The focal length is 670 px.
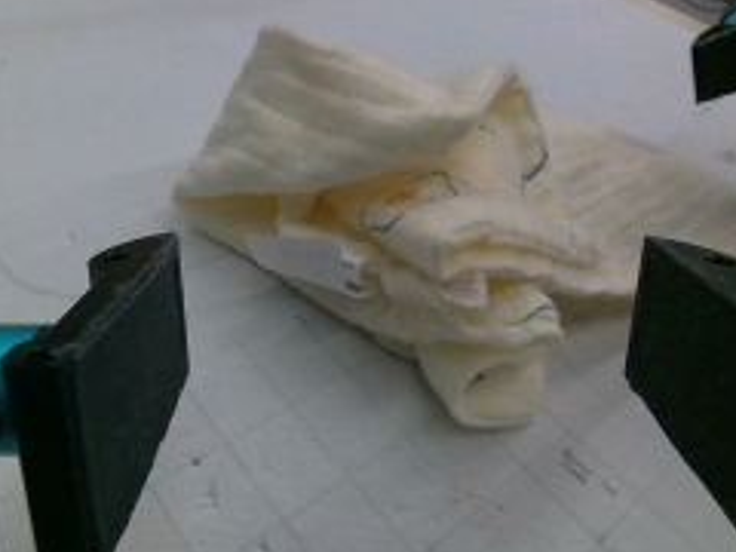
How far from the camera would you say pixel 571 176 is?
232mm

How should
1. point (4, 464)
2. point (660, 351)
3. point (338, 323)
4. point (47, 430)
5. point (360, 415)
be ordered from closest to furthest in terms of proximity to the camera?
point (47, 430)
point (660, 351)
point (4, 464)
point (360, 415)
point (338, 323)

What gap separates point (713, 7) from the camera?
279.4 cm

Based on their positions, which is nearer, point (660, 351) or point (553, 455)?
point (660, 351)

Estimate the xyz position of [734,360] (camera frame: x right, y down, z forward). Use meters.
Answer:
(0.043, 0.010, 0.080)

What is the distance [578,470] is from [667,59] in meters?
0.33

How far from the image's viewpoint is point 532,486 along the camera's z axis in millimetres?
170

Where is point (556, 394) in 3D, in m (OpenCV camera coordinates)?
(0.054, 0.034, 0.194)

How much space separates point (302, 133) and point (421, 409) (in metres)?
0.08

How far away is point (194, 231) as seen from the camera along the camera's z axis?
0.695ft

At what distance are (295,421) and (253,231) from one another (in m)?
0.06

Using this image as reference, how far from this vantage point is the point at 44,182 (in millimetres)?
214

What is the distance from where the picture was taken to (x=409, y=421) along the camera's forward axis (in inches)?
6.93

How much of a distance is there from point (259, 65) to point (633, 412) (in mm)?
147

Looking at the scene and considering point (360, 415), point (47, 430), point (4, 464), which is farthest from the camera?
point (360, 415)

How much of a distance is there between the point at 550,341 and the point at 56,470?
12.6cm

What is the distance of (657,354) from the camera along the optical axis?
0.10 m

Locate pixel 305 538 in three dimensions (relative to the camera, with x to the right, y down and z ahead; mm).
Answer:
(-14, 57, 148)

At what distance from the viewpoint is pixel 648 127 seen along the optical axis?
338 mm

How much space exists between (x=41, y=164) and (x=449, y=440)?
0.528 ft

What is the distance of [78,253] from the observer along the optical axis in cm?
19.4

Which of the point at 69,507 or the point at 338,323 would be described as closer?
the point at 69,507

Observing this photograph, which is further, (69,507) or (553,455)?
(553,455)
